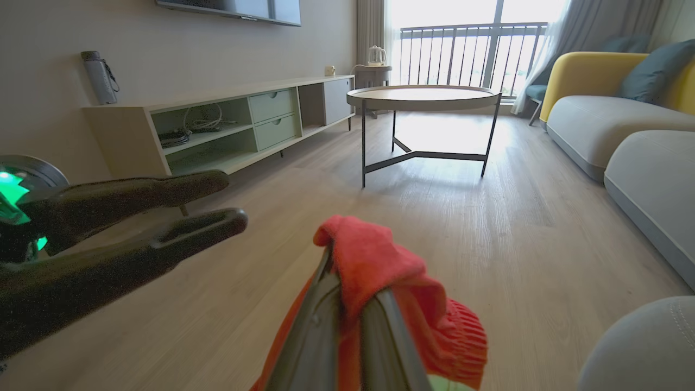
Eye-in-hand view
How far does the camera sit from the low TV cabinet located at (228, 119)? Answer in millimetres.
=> 1480
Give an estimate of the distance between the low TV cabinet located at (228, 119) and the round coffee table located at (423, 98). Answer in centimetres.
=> 103.9
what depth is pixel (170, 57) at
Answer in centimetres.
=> 132.9
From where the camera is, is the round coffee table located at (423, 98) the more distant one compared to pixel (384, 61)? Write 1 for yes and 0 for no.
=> 0
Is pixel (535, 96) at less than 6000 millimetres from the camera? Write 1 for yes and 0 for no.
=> 1
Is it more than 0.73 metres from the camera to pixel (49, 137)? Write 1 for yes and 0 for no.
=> 1
